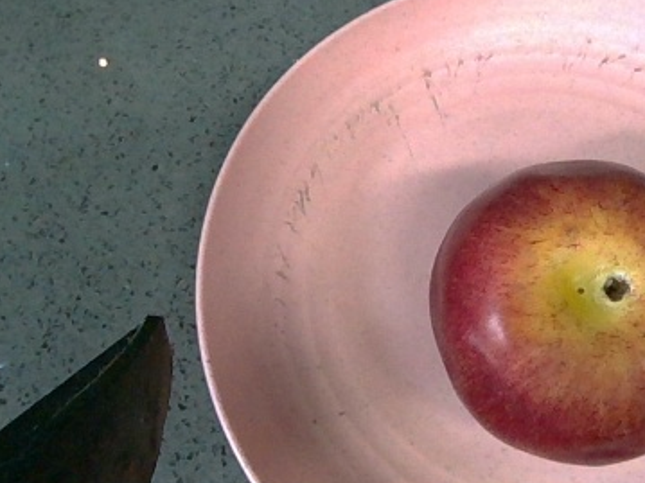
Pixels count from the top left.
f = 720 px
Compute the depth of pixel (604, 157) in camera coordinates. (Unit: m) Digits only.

0.247

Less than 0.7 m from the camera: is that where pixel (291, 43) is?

yes

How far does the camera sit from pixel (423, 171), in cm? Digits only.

25.6

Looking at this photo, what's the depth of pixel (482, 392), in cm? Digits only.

17.4

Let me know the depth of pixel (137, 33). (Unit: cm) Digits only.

31.5

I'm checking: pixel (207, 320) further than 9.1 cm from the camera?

yes

